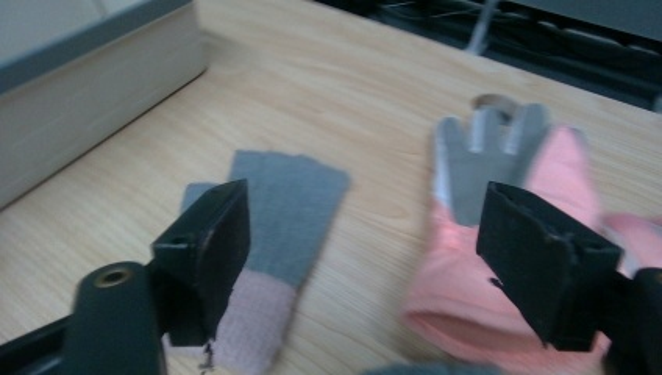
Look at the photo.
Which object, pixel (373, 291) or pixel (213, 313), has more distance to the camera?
pixel (373, 291)
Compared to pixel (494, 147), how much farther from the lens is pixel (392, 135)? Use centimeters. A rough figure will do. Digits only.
4
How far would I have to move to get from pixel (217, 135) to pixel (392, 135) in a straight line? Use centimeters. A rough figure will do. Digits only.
15
